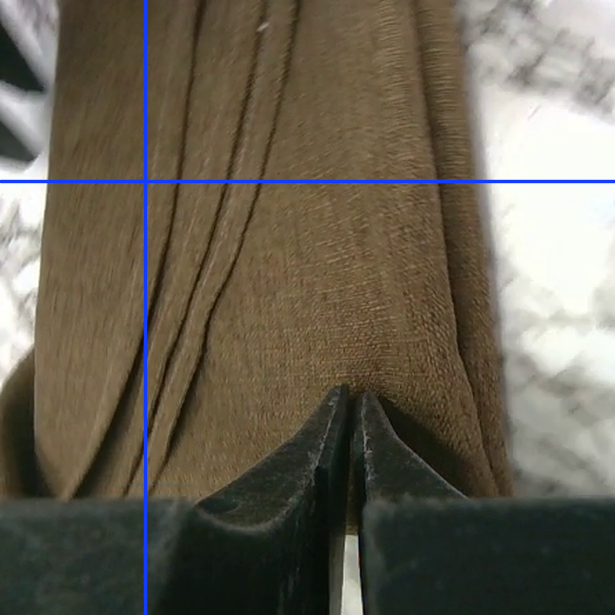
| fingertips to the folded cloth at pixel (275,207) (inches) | 2.6 |
